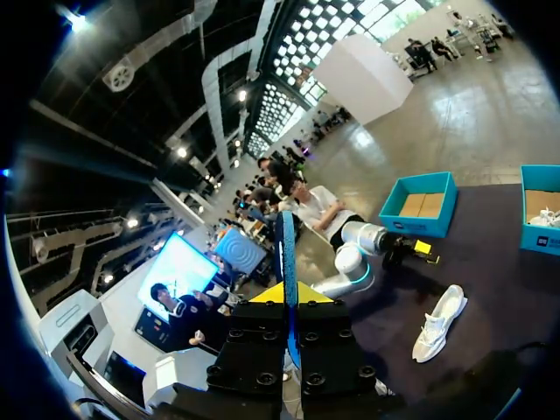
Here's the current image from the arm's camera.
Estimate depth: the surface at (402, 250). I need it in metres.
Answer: 0.439m
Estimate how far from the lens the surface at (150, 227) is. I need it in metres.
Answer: 5.821m
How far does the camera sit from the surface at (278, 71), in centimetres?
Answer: 584.0cm
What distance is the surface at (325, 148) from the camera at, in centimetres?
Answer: 659.9cm
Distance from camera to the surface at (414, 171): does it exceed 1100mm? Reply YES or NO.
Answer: YES
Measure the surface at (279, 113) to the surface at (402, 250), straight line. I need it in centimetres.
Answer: 813.5cm
